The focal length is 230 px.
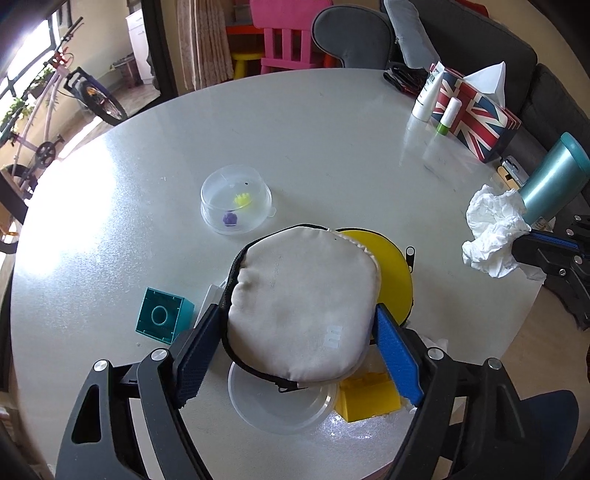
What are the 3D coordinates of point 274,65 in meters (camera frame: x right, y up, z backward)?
(-0.116, 0.880, -0.816)

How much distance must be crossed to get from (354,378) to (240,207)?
0.142m

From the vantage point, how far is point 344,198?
19.6 centimetres

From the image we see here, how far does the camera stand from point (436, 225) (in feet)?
0.623

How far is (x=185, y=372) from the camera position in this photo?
66mm

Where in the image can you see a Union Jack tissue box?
[475, 115]

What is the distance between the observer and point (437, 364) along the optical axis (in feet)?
0.207

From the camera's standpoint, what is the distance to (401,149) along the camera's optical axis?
24.0 cm

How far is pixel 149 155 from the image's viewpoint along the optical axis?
0.219 meters

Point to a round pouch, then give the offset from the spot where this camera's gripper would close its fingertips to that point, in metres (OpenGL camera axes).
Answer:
(302, 307), offset (0.002, 0.008, 0.023)

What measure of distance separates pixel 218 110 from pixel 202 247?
8.65 inches

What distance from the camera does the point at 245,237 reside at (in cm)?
17.3

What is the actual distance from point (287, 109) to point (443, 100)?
26.0cm

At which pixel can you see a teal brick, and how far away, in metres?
(162, 314), 0.123 metres

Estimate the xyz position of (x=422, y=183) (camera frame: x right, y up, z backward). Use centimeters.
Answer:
(13.4, 7.3, -21.4)

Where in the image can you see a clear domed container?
(236,209)

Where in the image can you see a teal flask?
(553,177)

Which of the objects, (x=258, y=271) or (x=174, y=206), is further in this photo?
(x=174, y=206)

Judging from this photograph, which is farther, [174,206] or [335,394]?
[174,206]

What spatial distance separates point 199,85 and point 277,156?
119.0 cm

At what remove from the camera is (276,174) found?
205mm

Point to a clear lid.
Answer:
(280, 406)

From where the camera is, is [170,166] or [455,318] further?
[170,166]
